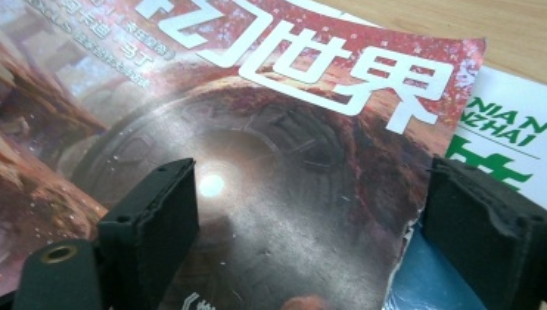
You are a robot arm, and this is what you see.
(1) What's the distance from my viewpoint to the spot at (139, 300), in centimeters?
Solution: 6.4 cm or so.
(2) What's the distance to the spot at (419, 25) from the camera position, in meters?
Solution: Around 0.176 m.
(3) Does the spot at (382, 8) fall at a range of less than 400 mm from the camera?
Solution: Yes.
